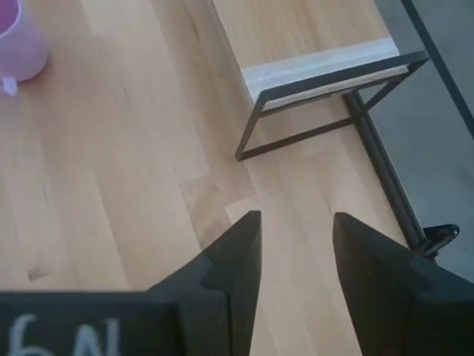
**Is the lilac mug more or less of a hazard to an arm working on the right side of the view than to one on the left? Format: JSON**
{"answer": "less"}

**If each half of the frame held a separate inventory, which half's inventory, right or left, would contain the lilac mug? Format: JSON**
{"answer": "left"}

